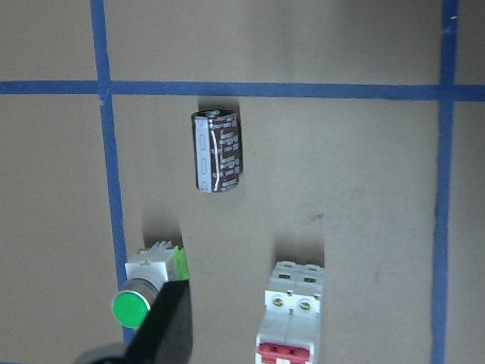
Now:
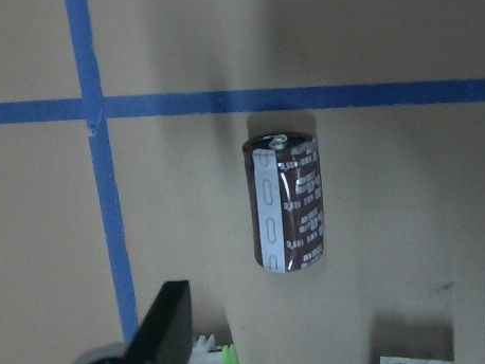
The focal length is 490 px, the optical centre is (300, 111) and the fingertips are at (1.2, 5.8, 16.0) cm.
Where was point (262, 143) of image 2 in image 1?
[203, 114]
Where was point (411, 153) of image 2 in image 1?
[297, 127]
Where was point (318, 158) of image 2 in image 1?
[238, 125]
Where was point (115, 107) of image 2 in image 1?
[118, 87]
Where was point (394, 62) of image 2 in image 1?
[287, 70]
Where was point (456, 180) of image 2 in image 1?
[325, 146]
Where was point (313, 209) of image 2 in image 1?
[231, 156]
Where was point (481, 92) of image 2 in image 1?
[338, 92]
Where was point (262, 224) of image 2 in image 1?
[198, 162]
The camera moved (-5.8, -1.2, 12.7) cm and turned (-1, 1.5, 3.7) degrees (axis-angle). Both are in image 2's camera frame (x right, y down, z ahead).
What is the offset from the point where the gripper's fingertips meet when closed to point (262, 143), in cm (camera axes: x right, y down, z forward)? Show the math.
Same point in image 1: (203, 114)
Lens distortion: small
Without the rotation = (203, 114) rotated by (1, -1.5, -3.7) degrees = (190, 112)
Disparity in x = 190 − 262 = -72 px
Pixels from centre = 190 − 300 = -110 px
Depth = (focal length × move right − pixels from centre × move ahead) / disparity = (490 × (-5.8) − (-110) × 12.7) / (-72) = (-2842 − (-1397)) / (-72) = -1445 / (-72) = 20.1 cm
Right of the camera = (x − centre x) × depth / focal length = (262 − 300) × 20.1 / 490 = -1.6 cm
Down from the camera = (y − centre y) × depth / focal length = (143 − 111) × 20.1 / 490 = 1.3 cm
Offset = (right, down, depth) − fingertips = (-1.6, 1.3, 20.1) − (1.2, 5.8, 16.0) = (-2.8, -4.5, 4.1) cm
Would closing now pinch that exact spot? no
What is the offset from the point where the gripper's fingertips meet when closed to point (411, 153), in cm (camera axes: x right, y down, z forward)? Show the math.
Same point in image 1: (297, 127)
Lens distortion: small
Without the rotation = (297, 127) rotated by (1, -1.5, -3.7) degrees = (285, 119)
Disparity in x = 285 − 411 = -126 px
Pixels from centre = 285 − 300 = -15 px
Depth = (focal length × move right − pixels from centre × move ahead) / disparity = (490 × (-5.8) − (-15) × 12.7) / (-126) = (-2842 − (-190.5)) / (-126) = -2651.5 / (-126) = 21.0 cm
Right of the camera = (x − centre x) × depth / focal length = (411 − 300) × 21.0 / 490 = 4.8 cm
Down from the camera = (y − centre y) × depth / focal length = (153 − 111) × 21.0 / 490 = 1.8 cm
Offset = (right, down, depth) − fingertips = (4.8, 1.8, 21.0) − (1.2, 5.8, 16.0) = (3.6, -4.0, 5.0) cm
Would closing now pinch that exact spot? no
